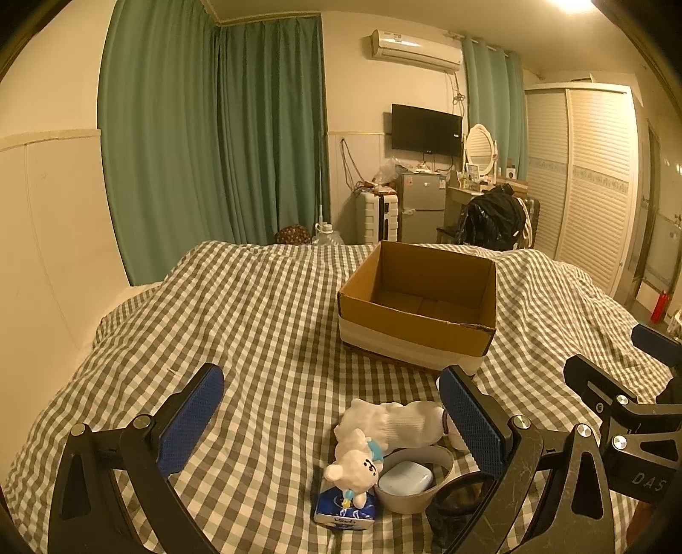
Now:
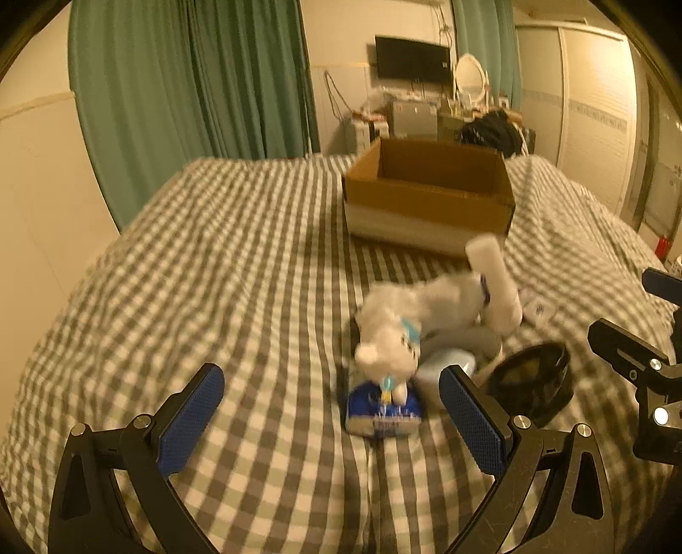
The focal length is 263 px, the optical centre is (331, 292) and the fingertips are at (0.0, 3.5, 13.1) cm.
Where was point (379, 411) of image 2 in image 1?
[340, 512]
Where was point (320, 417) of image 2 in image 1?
[293, 512]
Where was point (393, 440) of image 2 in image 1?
[350, 532]
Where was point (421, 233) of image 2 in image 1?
[405, 351]
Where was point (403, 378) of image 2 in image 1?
[363, 490]
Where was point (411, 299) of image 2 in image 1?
[383, 422]
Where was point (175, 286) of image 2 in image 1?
[181, 380]
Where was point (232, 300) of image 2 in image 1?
[231, 405]
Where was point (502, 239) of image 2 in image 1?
[481, 357]
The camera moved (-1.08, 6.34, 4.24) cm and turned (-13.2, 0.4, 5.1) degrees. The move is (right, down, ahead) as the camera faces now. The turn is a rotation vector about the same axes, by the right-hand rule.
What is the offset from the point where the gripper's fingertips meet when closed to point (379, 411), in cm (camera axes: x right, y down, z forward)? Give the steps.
Match in image 1: (340, 512)
Lens distortion: too large to triangulate
Estimated depth: about 16.0 cm
Right of the camera: about 3.2 cm
Down from the camera: about 7.9 cm
From the fingertips = (right, down, depth) - fingertips = (3.2, 7.9, 16.0) - (0.0, 3.5, 13.1) = (3.2, 4.4, 2.9) cm
Would the fingertips close on that exact spot? no
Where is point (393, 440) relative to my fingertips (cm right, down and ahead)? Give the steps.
Match in image 1: (350, 532)
Lens distortion: too large to triangulate
Estimated depth: about 16.1 cm
Right of the camera: about 4.4 cm
Down from the camera: about 10.4 cm
From the fingertips = (right, down, depth) - fingertips = (4.4, 10.4, 16.1) - (0.0, 3.5, 13.1) = (4.4, 6.9, 3.0) cm
Would the fingertips close on that exact spot? no
